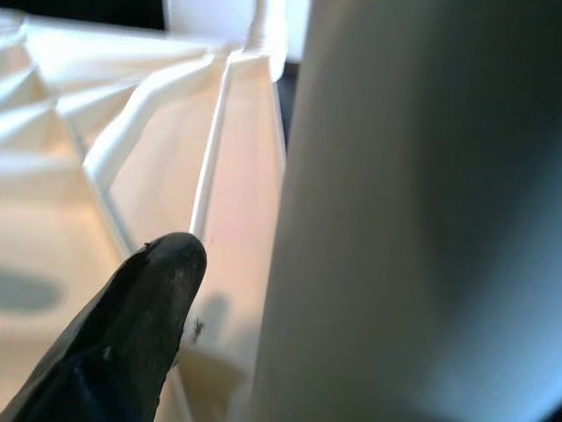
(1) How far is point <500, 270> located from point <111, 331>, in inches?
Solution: 2.7 inches
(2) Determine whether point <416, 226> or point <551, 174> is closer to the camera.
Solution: point <551, 174>
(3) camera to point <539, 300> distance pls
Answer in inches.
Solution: 2.4 inches
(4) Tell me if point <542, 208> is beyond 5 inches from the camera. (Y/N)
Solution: N
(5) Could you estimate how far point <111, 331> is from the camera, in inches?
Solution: 2.4 inches
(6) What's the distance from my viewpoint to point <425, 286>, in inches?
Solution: 2.8 inches
